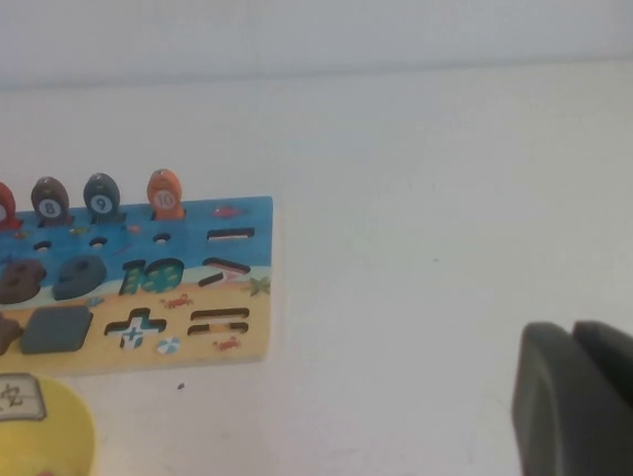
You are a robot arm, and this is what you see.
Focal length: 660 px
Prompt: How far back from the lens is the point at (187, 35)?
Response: Around 68.7 centimetres.

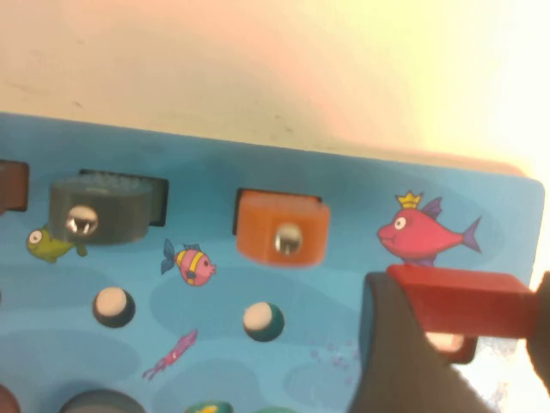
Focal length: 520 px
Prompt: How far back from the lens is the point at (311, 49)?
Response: Around 15.5 centimetres.

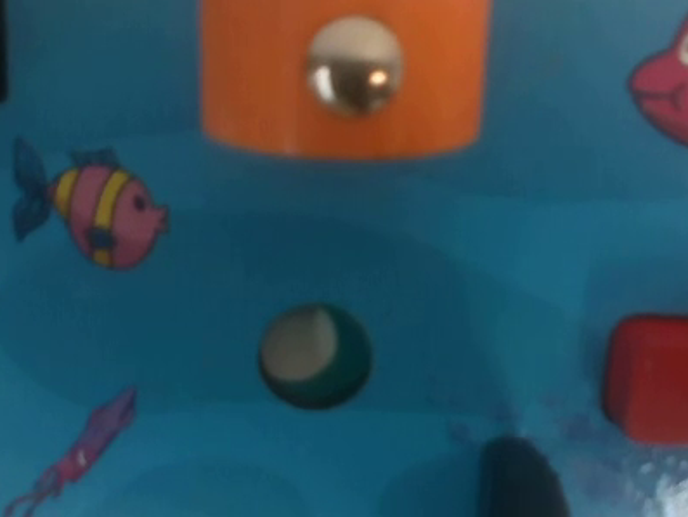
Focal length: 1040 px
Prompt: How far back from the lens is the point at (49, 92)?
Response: Around 11.4 centimetres.

